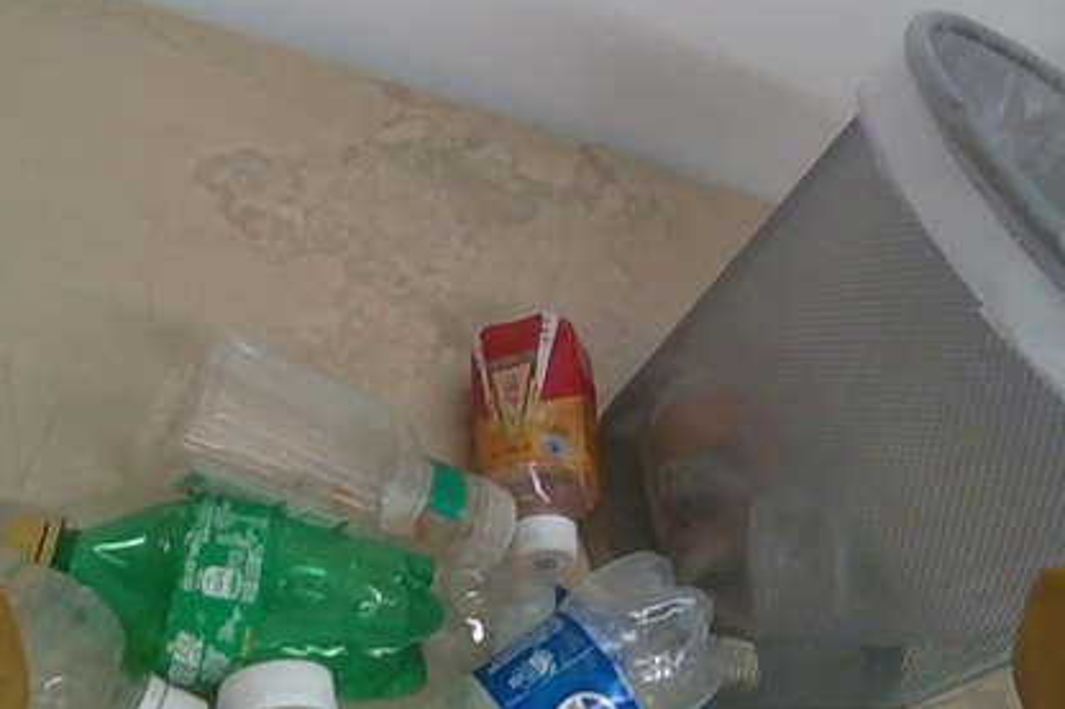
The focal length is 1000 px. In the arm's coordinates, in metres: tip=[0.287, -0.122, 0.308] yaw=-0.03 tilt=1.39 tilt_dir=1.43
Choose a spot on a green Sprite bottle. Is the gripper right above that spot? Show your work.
Green Sprite bottle: pixel (218, 582)
Where the gripper would land: below the picture
Offset right in the picture ≈ 0.027 m
Offset up in the picture ≈ 0.154 m
Picture right, in the arm's axes = (cos(yaw), sin(yaw)) = (cos(-0.03), sin(-0.03)) = (1.000, -0.030)
Picture up, in the arm's axes = (-sin(yaw), cos(yaw)) = (0.030, 1.000)
Move = offset right * picture right + offset up * picture up = 0.027 * (1.000, -0.030) + 0.154 * (0.030, 1.000) = (0.032, 0.153) m
Target = tip + move = (0.287, -0.122) + (0.032, 0.153) = (0.319, 0.031) m
Length of the move = sqrt(0.032^2 + 0.153^2) = 0.156 m
Lined up (within 0.02 m)? 0.156 >= 0.02, so no
